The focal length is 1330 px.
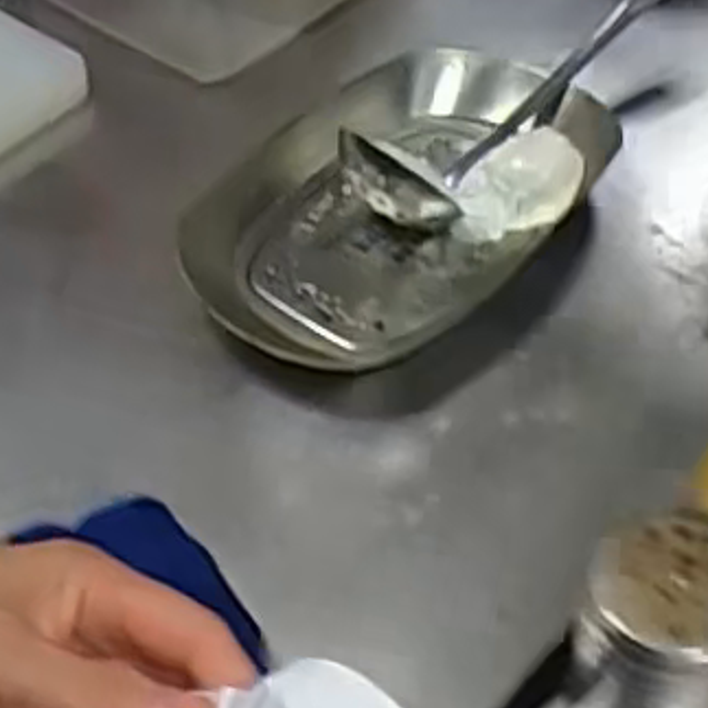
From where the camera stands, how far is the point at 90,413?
639 millimetres

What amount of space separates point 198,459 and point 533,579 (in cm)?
16.6

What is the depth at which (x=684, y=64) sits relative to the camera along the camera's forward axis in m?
0.785

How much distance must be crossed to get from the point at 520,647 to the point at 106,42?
18.62 inches

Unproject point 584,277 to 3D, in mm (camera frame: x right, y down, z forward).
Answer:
(116, -38, 675)

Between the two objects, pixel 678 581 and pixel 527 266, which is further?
pixel 527 266

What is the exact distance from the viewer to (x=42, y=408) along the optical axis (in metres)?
0.639

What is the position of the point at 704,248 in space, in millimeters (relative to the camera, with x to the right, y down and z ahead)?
(181, -54, 694)

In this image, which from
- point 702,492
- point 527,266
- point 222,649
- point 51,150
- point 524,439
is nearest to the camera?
point 222,649

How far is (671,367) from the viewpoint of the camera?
0.636 m

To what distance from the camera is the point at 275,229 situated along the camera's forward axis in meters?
0.693

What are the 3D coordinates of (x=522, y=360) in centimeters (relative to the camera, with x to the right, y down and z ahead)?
(8.1, 0.3, 63.9)

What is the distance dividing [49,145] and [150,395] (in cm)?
18.5

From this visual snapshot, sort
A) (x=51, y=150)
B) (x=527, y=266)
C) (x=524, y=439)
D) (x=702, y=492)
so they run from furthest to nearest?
(x=51, y=150)
(x=527, y=266)
(x=524, y=439)
(x=702, y=492)

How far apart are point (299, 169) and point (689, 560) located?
362 mm

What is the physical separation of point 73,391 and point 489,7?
389mm

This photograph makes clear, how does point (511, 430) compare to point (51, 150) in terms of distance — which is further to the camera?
point (51, 150)

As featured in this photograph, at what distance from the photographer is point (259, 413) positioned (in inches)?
24.52

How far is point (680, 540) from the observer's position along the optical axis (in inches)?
18.31

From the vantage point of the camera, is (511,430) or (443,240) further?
(443,240)

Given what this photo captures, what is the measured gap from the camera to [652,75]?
77.9cm

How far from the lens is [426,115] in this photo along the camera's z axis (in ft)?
2.515

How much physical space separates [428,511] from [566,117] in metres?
0.259
